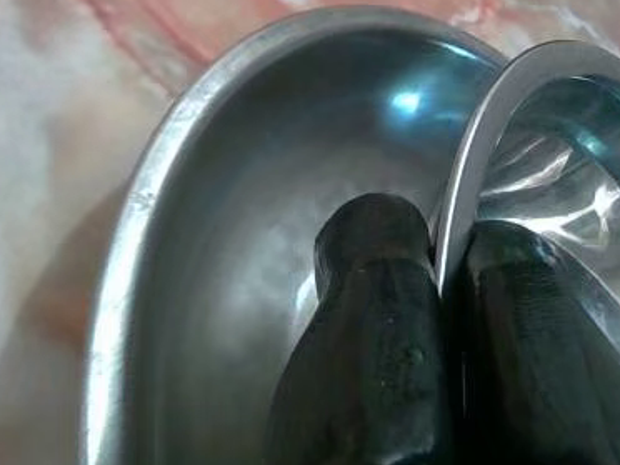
The distance between the lens and the spot at (544,220) is 16.7 centimeters.
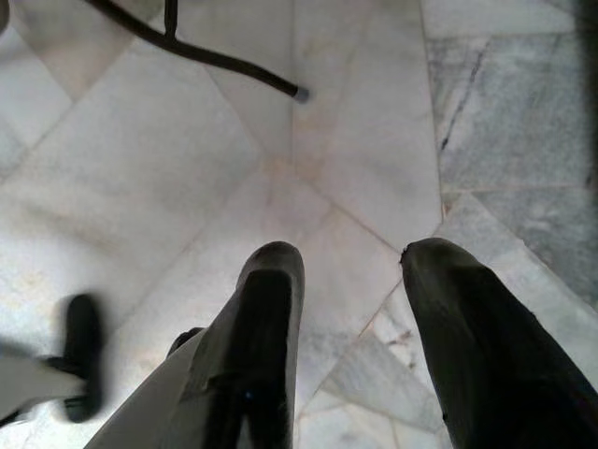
The distance between the lens and the spot at (474,101) is 68.9 centimeters.
